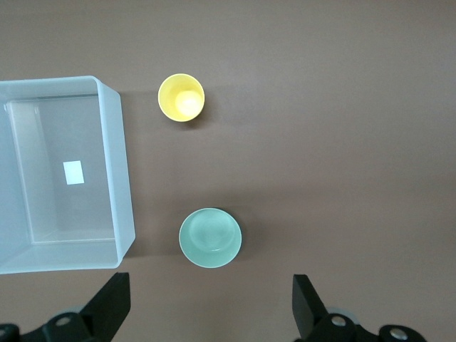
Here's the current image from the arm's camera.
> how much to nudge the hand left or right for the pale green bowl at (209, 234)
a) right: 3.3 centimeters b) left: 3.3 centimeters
b
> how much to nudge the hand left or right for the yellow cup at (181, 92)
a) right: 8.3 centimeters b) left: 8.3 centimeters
b
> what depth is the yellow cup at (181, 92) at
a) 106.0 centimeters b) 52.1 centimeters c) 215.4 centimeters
b
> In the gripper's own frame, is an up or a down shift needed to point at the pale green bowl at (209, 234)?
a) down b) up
a
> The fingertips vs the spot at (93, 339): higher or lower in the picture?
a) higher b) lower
a
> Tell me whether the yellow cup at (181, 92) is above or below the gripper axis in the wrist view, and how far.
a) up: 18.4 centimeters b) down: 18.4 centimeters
a
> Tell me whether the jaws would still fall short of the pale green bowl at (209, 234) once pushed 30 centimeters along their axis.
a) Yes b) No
a
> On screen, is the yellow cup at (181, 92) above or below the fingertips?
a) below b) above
b
